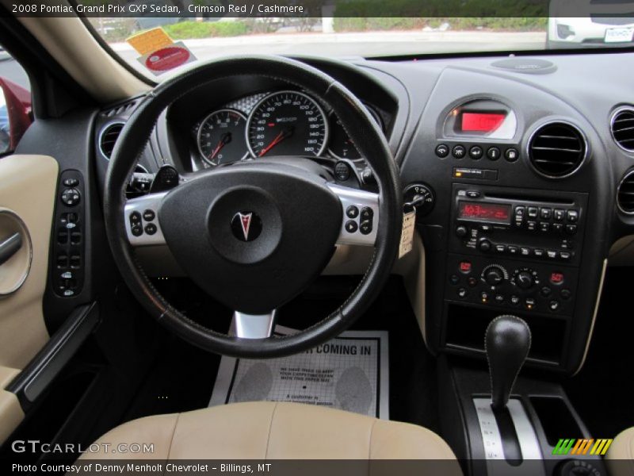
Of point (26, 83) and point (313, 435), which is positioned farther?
point (26, 83)

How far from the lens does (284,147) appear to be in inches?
54.1

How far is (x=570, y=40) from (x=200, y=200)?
3.76ft

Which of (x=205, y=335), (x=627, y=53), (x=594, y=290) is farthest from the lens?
(x=627, y=53)

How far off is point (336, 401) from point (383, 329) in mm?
342

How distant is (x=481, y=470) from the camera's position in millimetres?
1159

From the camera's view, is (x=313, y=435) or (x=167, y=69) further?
(x=167, y=69)

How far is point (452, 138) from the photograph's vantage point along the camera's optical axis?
126cm

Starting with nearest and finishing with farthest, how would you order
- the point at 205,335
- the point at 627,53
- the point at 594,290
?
the point at 205,335 < the point at 594,290 < the point at 627,53

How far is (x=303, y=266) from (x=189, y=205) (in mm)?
251

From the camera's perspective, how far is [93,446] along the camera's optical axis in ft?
3.54

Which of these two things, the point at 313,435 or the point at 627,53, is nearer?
the point at 313,435

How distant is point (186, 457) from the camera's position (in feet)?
3.45

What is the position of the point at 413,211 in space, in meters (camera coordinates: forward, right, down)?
(1.19, 0.22, -0.06)

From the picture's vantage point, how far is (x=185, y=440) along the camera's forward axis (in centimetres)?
108

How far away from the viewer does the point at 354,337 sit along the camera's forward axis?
1.88 metres

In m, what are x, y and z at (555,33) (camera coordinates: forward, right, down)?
(1.45, 0.66, -0.57)

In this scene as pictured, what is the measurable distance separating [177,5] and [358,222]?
0.81 m

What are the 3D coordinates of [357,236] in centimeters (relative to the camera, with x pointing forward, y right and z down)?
(99, 8, 0)

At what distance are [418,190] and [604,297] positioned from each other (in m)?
1.05

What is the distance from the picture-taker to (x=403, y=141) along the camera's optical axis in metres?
1.30

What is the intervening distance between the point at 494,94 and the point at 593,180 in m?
0.30

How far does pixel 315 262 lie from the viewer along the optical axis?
1007 millimetres
